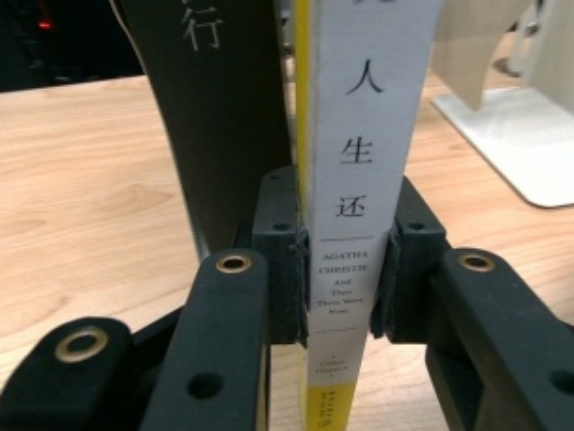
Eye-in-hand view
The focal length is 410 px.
Does the surface at (367,74) appear deeper in the image than the surface at (324,351)?
no
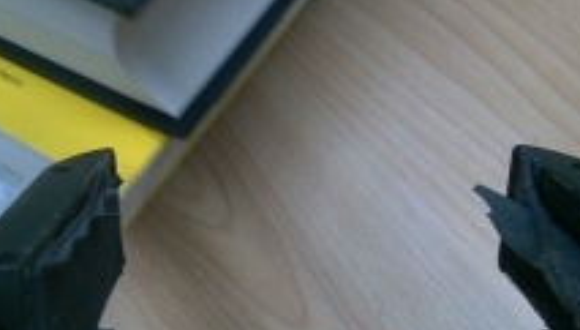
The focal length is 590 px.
Does the surface at (453,58) appear deeper in the image than the surface at (339,282)?
yes
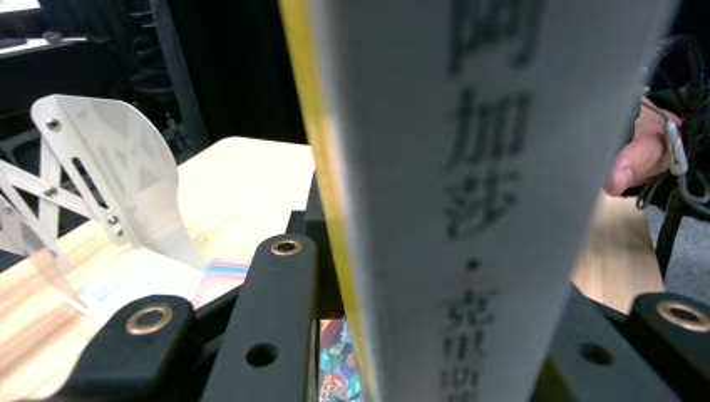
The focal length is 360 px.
Does the surface at (469,319) appear deeper in the image than the surface at (29,335)?
no
